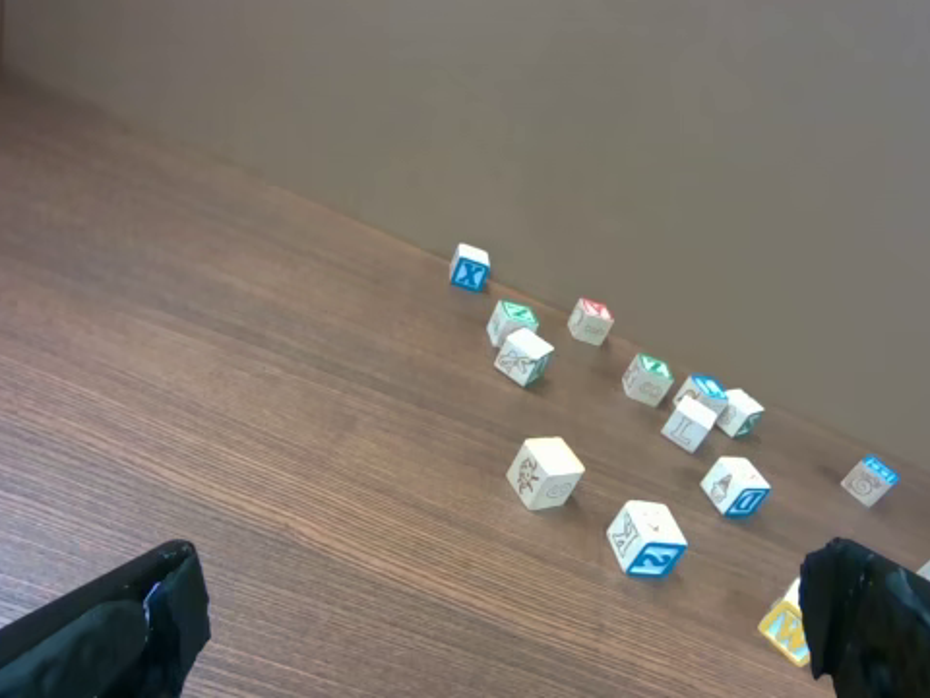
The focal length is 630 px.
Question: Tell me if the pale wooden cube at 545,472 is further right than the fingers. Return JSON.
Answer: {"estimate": true}

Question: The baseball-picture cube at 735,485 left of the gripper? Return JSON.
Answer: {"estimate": false}

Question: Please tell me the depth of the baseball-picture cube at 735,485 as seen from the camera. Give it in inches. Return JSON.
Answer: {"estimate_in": 17.3}

